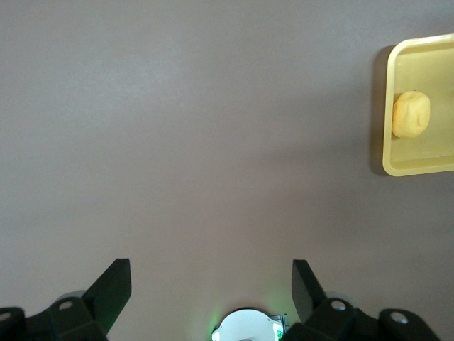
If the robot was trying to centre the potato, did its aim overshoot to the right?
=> no
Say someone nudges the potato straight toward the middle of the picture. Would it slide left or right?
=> left
